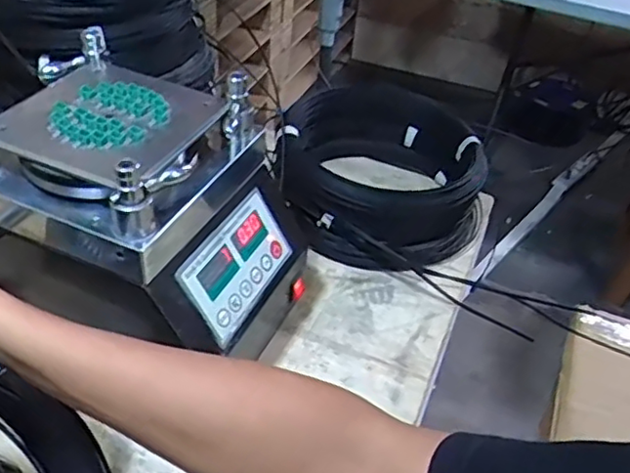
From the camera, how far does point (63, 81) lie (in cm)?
66.6

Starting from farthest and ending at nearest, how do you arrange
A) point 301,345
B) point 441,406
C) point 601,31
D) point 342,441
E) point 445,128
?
point 601,31 → point 441,406 → point 445,128 → point 301,345 → point 342,441

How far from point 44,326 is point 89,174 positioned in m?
0.20

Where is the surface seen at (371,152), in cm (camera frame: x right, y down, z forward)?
(9.5, -13.9, 107.2)

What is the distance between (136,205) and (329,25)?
1.47m

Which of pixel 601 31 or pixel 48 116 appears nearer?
pixel 48 116

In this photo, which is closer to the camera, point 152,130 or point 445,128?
point 152,130

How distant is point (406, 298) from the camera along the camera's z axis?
844mm

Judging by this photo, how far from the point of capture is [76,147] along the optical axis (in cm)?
56.4

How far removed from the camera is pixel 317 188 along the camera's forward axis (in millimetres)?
841

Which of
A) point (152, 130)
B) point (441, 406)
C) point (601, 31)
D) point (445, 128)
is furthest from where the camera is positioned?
point (601, 31)

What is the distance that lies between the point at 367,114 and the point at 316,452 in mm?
790

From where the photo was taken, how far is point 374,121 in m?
1.07

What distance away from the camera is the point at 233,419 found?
35.8 centimetres

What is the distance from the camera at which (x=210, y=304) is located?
0.61m

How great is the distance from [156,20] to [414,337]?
564 millimetres

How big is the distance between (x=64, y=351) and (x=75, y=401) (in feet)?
0.10

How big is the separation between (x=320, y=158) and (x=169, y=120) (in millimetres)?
505

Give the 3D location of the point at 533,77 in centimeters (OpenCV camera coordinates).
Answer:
(93.2, -67.6, 273.6)

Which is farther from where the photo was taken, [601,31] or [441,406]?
[601,31]

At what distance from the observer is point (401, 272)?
873mm

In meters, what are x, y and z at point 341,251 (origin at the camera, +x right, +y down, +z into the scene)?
(0.036, 0.021, 0.879)

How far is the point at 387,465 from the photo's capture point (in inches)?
13.63
